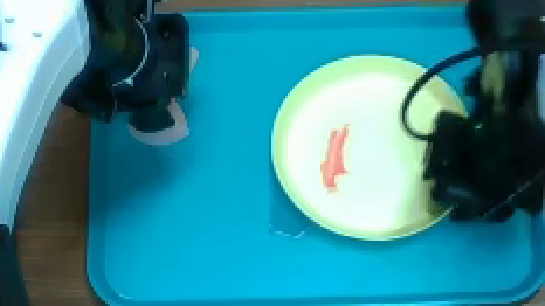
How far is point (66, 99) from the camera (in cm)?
81.7
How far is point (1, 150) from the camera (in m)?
0.542
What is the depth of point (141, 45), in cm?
77.5
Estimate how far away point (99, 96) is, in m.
0.811
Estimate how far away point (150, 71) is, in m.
0.802
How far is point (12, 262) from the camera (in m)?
0.518
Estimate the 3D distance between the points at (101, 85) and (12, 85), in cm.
22.3
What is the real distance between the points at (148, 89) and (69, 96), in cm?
6.4
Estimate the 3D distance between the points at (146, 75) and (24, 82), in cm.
23.5
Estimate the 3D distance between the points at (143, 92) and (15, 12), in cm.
21.2
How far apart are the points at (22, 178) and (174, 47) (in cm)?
26.1
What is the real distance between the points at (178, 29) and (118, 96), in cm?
6.9
